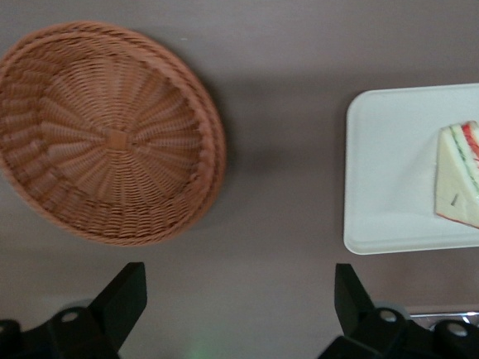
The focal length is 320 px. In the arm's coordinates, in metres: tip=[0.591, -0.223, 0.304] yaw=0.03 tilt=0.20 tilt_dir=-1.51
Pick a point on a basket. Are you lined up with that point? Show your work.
Basket: pixel (107, 131)
Going straight down, the gripper lands at: (254, 125)
Offset right in the image: about -0.199 m
Offset up in the image: about -0.002 m
Image right, in the arm's axes = (cos(yaw), sin(yaw)) = (cos(0.03), sin(0.03)) = (1.000, 0.030)
Image up, in the arm's axes = (-sin(yaw), cos(yaw)) = (-0.030, 1.000)
Move = offset right * image right + offset up * image up = -0.199 * (1.000, 0.030) + (-0.002) * (-0.030, 1.000) = (-0.199, -0.008) m
Goal = tip + move = (0.591, -0.223) + (-0.199, -0.008) = (0.392, -0.231) m
Length of the move = sqrt((-0.199)^2 + (-0.008)^2) = 0.199 m
Lined up (within 0.02 m)? 0.199 >= 0.02, so no
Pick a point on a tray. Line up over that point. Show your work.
Tray: pixel (389, 169)
Going straight down, the gripper lands at: (254, 125)
Offset right in the image: about 0.196 m
Offset up in the image: about -0.070 m
Image right, in the arm's axes = (cos(yaw), sin(yaw)) = (cos(0.03), sin(0.03)) = (1.000, 0.030)
Image up, in the arm's axes = (-sin(yaw), cos(yaw)) = (-0.030, 1.000)
Move = offset right * image right + offset up * image up = 0.196 * (1.000, 0.030) + (-0.070) * (-0.030, 1.000) = (0.198, -0.064) m
Goal = tip + move = (0.591, -0.223) + (0.198, -0.064) = (0.789, -0.287) m
Length of the move = sqrt(0.198^2 + (-0.064)^2) = 0.208 m
Lined up to begin with (within 0.02 m)? 0.208 >= 0.02, so no
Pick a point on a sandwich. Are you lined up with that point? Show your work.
Sandwich: pixel (473, 179)
Going straight down, the gripper lands at: (254, 125)
Offset right in the image: about 0.279 m
Offset up in the image: about -0.059 m
Image right, in the arm's axes = (cos(yaw), sin(yaw)) = (cos(0.03), sin(0.03)) = (1.000, 0.030)
Image up, in the arm's axes = (-sin(yaw), cos(yaw)) = (-0.030, 1.000)
Move = offset right * image right + offset up * image up = 0.279 * (1.000, 0.030) + (-0.059) * (-0.030, 1.000) = (0.281, -0.051) m
Goal = tip + move = (0.591, -0.223) + (0.281, -0.051) = (0.872, -0.274) m
Length of the move = sqrt(0.281^2 + (-0.051)^2) = 0.286 m
Lined up (within 0.02 m)? 0.286 >= 0.02, so no
